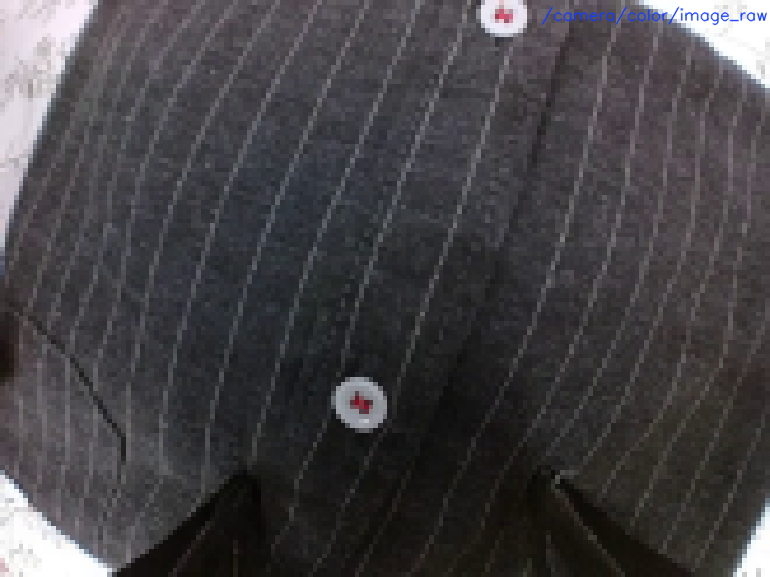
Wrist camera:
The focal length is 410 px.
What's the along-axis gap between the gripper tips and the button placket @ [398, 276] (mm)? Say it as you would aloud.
sixteen millimetres
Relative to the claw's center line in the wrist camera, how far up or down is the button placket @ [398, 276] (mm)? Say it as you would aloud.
up fifty-three millimetres
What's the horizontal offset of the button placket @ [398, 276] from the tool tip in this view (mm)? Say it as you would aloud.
right one millimetre
